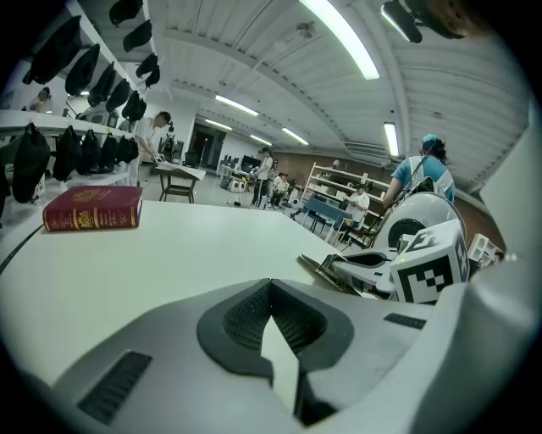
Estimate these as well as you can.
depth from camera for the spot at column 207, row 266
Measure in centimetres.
About 19.1 cm.
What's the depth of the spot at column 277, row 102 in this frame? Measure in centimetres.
About 273.1 cm.
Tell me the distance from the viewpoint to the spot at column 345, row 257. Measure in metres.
About 0.208 m.
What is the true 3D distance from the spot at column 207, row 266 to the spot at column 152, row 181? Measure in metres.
About 4.132 m.
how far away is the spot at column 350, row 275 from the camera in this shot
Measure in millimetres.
About 160 mm.
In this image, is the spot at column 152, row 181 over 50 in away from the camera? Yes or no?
Yes.
